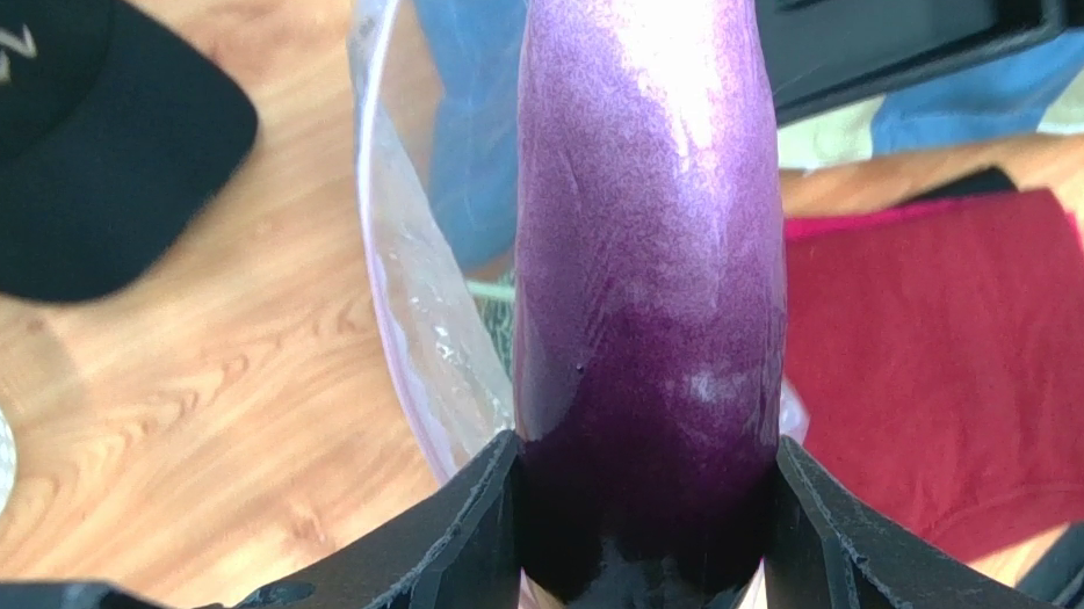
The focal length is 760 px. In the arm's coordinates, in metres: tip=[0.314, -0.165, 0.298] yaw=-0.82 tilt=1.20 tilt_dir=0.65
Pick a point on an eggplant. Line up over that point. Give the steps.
Eggplant: at (649, 318)
Spot straight below the gripper: (648, 454)
Offset right in the image ~ -0.012 m
Offset up in the image ~ 0.010 m
Image right, in the arm's axes = (cos(yaw), sin(yaw)) = (cos(-0.82), sin(-0.82)) = (0.682, -0.731)
Image up, in the arm's axes = (-sin(yaw), cos(yaw)) = (0.731, 0.682)
Move = offset right * image right + offset up * image up = -0.012 * (0.682, -0.731) + 0.010 * (0.731, 0.682) = (-0.001, 0.016) m
Target = tip + move = (0.314, -0.165) + (-0.001, 0.016) = (0.313, -0.149) m
Distance to move = sqrt((-0.001)**2 + 0.016**2) = 0.016 m
Lined up already (within 0.02 m)? 0.016 < 0.02, so yes
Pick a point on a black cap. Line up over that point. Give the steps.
Black cap: at (77, 127)
Spot straight below the gripper: (648, 454)
Offset right in the image ~ -0.234 m
Offset up in the image ~ 0.190 m
Image right, in the arm's axes = (cos(yaw), sin(yaw)) = (cos(-0.82), sin(-0.82)) = (0.682, -0.731)
Image up, in the arm's axes = (-sin(yaw), cos(yaw)) = (0.731, 0.682)
Move = offset right * image right + offset up * image up = -0.234 * (0.682, -0.731) + 0.190 * (0.731, 0.682) = (-0.021, 0.301) m
Target = tip + move = (0.314, -0.165) + (-0.021, 0.301) = (0.293, 0.136) m
Distance to move = sqrt((-0.021)**2 + 0.301**2) = 0.302 m
Lined up already (within 0.02 m)? 0.302 >= 0.02, so no
